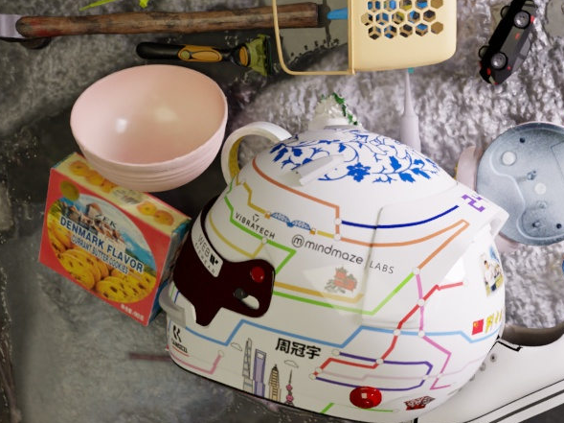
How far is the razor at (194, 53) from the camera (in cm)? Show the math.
Edge pixels: (138, 55), (270, 55)
True size across the line of sight ~ 13.5 cm
Size in pixels = 270 - 138 = 132 px
Focal length ~ 880 px
Depth = focal length * true size / size in pixels = 880 * 13.5 / 132 = 90.0 cm
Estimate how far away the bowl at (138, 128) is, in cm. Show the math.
Edge pixels: (69, 120), (227, 120)
True size across the line of sight ~ 15.8 cm
Size in pixels = 227 - 69 = 158 px
Depth = focal length * true size / size in pixels = 880 * 15.8 / 158 = 88.0 cm
